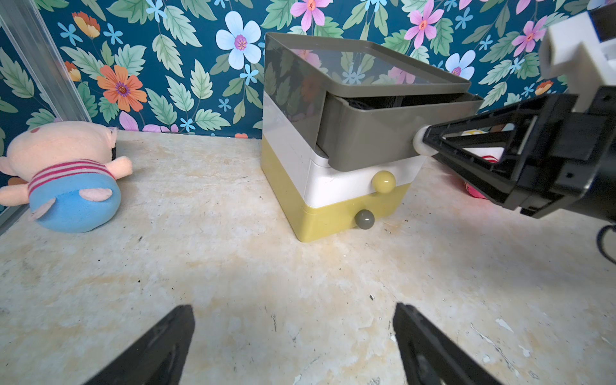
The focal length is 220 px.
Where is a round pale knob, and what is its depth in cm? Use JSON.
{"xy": [383, 179], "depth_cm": 28.7}
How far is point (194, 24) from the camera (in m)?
0.40
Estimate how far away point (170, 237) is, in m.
0.30
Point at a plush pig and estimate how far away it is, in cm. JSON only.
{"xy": [58, 155], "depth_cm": 27.7}
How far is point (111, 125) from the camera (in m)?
0.49
